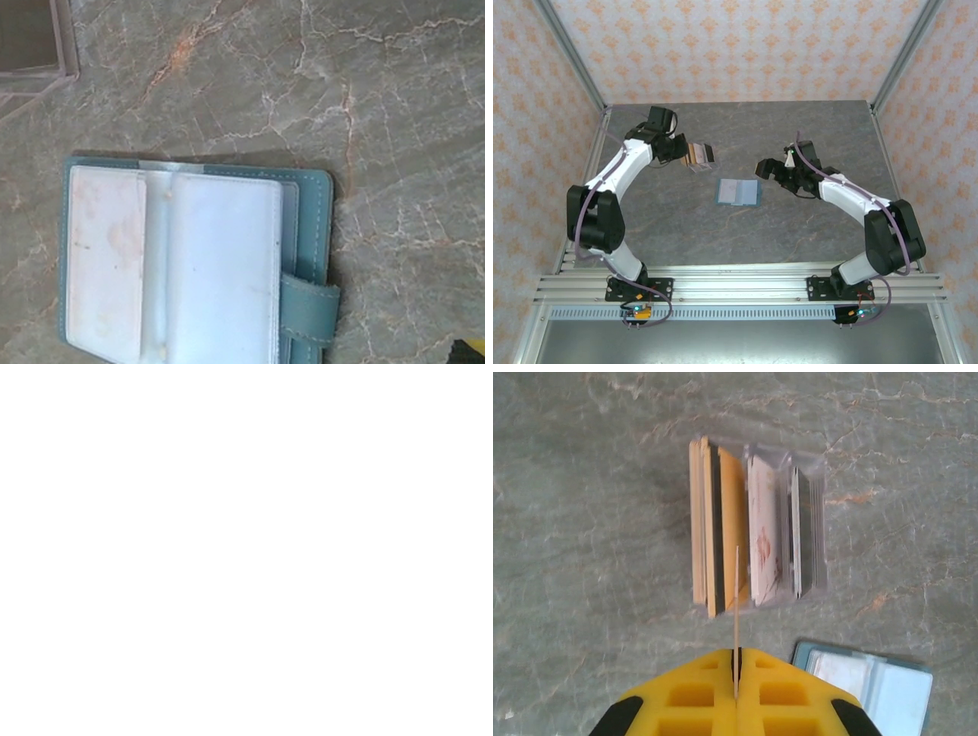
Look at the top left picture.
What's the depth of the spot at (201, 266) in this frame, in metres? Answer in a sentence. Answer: The spot at (201, 266) is at a depth of 0.206 metres.
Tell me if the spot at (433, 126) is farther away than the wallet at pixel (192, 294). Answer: nope
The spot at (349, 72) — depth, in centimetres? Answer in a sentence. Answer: Measured from the camera, the spot at (349, 72) is 18.2 centimetres away.
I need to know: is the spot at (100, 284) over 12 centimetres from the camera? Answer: yep
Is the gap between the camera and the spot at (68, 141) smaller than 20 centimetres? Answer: nope
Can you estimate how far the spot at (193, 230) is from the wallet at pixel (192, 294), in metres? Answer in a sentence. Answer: The spot at (193, 230) lies at a distance from the wallet at pixel (192, 294) of about 0.027 metres.
